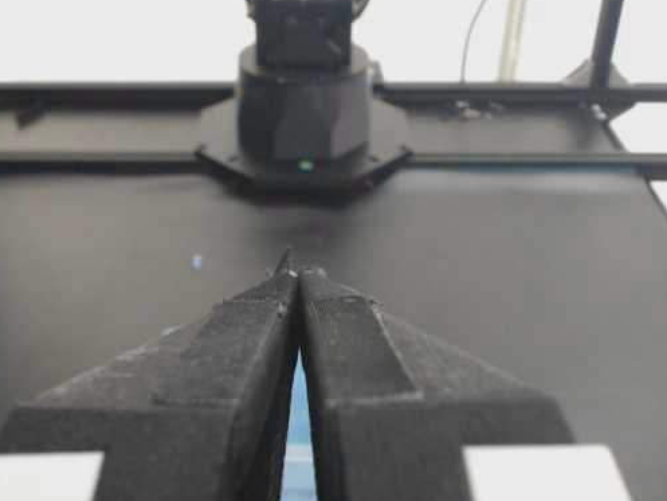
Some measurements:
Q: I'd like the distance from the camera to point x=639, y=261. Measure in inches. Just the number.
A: 25.3
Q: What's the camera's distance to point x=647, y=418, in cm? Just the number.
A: 49.5
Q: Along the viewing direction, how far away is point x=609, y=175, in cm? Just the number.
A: 77.2
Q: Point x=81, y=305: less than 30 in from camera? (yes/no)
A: Yes.
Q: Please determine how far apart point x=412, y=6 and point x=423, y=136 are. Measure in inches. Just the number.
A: 15.4
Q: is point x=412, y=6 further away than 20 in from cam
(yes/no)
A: Yes.
